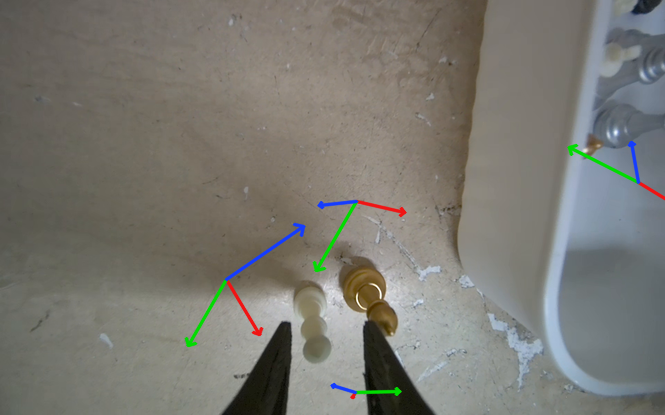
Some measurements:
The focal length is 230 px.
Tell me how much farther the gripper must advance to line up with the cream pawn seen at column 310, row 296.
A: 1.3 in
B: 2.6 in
A
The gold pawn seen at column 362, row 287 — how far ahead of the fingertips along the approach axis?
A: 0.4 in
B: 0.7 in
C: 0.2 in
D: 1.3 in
D
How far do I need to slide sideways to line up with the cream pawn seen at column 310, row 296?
Left: 0.4 in.
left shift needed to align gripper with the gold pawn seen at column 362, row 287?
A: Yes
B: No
B
